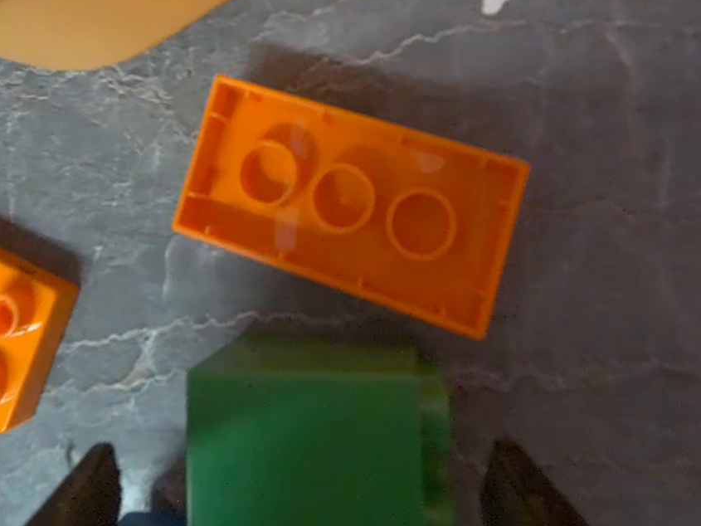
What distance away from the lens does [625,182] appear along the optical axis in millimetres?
118

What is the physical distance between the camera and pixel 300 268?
4.40 inches

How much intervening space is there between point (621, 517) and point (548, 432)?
0.02 metres

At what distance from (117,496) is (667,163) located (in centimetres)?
11.9

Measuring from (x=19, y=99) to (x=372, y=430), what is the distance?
0.11 meters

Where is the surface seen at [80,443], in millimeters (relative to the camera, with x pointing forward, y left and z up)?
(133, 63, -38)

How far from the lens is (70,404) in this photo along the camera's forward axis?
0.435ft

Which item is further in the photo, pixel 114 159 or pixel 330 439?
pixel 114 159

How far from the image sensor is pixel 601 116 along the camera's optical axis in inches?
4.61

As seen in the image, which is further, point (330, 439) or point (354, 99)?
point (354, 99)

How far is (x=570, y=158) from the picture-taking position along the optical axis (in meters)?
0.12

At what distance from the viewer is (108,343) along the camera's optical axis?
131 millimetres

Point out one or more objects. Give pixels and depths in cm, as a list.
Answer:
- green lego (304,522): 9.6 cm

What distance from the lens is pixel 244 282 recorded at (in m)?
0.13

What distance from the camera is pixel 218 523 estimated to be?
0.10m

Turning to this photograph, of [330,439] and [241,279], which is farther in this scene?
[241,279]

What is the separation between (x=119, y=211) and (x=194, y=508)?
0.07 m

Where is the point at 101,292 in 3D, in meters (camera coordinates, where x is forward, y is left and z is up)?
(0.130, 0.059, -0.006)
